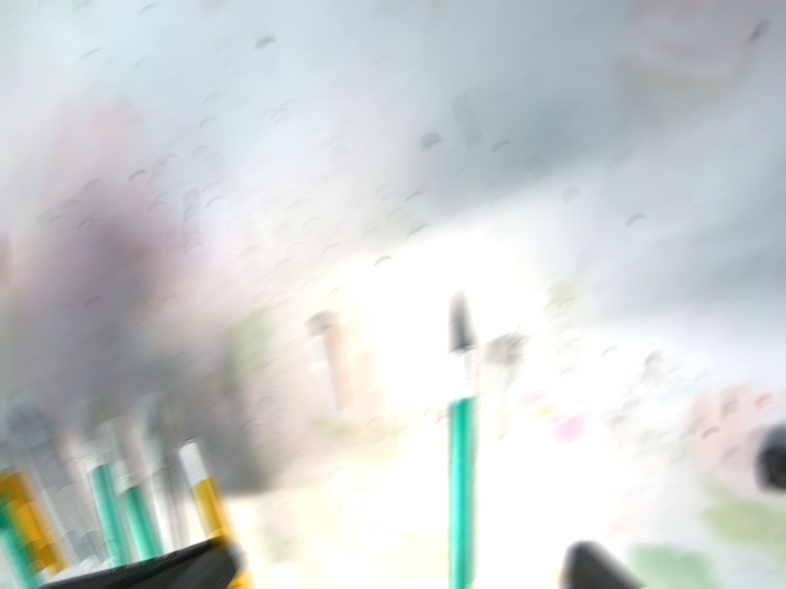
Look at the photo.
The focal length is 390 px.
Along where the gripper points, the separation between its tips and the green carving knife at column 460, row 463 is 75 millimetres.
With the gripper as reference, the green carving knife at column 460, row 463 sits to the right.
